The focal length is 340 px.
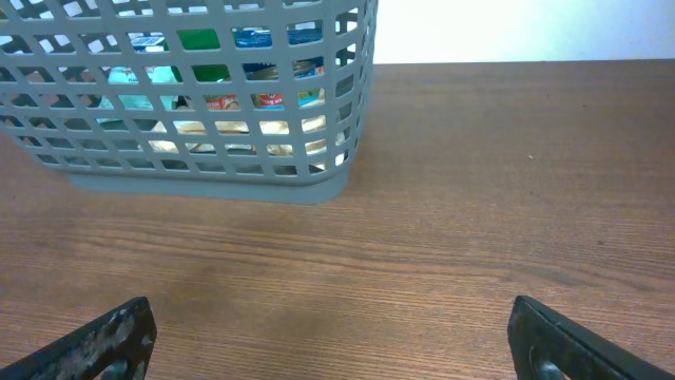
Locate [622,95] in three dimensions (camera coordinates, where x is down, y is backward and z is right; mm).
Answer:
(-122, -443, 377)

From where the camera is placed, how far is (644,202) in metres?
0.304

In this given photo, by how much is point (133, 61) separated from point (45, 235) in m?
0.223

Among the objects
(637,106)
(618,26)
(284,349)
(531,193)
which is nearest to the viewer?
(284,349)

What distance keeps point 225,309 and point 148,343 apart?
182mm

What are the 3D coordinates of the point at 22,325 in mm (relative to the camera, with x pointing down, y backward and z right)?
(106, -263, -241)

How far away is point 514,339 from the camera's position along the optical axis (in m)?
0.086

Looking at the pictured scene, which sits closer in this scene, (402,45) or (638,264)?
(638,264)

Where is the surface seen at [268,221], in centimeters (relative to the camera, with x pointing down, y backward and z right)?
(3.1, -32.5, -6.3)

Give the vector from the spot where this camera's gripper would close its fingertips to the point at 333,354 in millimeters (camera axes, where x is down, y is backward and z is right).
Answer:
(76, -133, 0)

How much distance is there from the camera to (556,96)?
454 millimetres

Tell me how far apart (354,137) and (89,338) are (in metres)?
0.259

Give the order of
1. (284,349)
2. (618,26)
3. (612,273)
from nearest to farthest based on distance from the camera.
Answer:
(284,349) → (612,273) → (618,26)

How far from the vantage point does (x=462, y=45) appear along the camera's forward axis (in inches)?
21.48

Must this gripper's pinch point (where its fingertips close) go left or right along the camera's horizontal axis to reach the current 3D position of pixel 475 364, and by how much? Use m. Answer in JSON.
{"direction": "right", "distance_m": 0.090}

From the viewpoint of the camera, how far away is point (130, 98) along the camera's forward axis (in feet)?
0.883

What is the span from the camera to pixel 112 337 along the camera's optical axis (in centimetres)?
7.4

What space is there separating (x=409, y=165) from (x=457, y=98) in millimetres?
165

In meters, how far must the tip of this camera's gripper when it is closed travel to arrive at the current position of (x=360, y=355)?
0.152

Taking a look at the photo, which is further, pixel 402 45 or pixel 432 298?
pixel 402 45

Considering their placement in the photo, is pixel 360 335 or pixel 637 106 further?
pixel 637 106

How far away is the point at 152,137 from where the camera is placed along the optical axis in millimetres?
291

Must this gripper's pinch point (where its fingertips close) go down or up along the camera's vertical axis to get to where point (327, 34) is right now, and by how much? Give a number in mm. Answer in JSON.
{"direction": "up", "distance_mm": 131}

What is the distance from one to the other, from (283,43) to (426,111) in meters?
0.287

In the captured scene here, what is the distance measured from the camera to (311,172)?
1.021 feet

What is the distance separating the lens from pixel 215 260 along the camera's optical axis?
0.296 m

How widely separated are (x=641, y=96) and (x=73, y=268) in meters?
0.670
